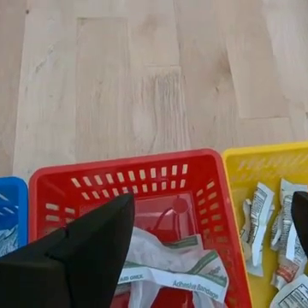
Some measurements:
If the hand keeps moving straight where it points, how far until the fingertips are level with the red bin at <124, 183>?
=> 0.073 metres
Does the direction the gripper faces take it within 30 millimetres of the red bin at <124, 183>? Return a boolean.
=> false
